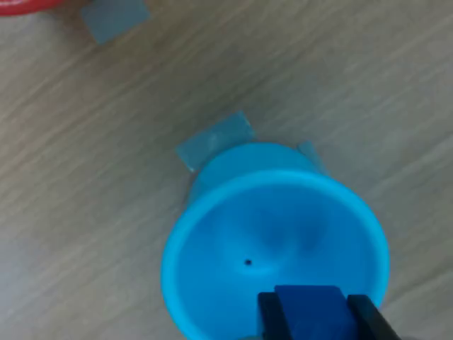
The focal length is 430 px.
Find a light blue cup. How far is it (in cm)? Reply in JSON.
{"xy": [266, 222], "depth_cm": 25.8}
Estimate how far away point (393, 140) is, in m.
0.250
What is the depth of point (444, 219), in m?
0.268
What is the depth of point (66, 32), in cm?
22.4
